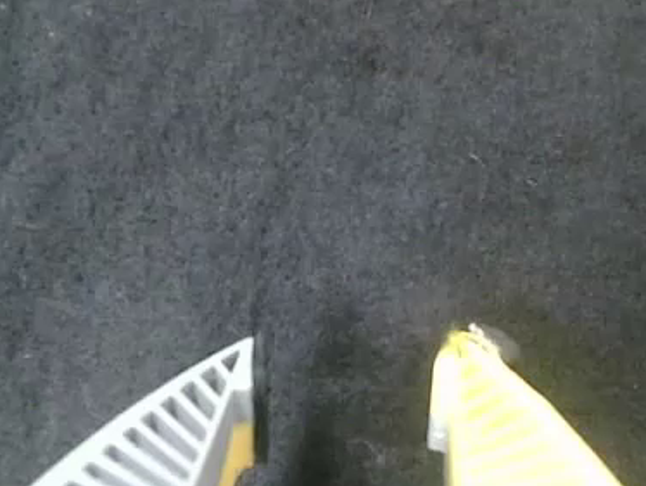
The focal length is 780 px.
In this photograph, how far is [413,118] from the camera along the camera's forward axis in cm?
14.5

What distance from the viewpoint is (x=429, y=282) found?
0.464ft

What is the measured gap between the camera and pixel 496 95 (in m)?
0.145

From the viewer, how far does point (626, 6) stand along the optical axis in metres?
0.146

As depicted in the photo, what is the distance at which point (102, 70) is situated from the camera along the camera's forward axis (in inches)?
5.77

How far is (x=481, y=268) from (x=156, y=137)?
0.064 meters

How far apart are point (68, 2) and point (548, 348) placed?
0.109m

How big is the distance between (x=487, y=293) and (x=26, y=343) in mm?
83

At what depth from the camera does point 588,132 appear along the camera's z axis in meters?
0.144

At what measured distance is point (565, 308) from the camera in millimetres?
141

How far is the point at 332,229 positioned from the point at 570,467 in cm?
6.1

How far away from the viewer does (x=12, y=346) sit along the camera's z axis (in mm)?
141

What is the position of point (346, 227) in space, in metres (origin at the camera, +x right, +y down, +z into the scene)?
(0.004, -0.003, 0.143)

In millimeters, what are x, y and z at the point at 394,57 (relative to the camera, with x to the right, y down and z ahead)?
(13, -34, 146)

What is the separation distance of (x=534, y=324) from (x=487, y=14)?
0.057 metres

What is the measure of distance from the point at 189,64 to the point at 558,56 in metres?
0.068

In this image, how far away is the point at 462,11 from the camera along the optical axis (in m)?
0.147

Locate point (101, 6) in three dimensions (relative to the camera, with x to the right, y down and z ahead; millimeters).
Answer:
(-42, -45, 148)
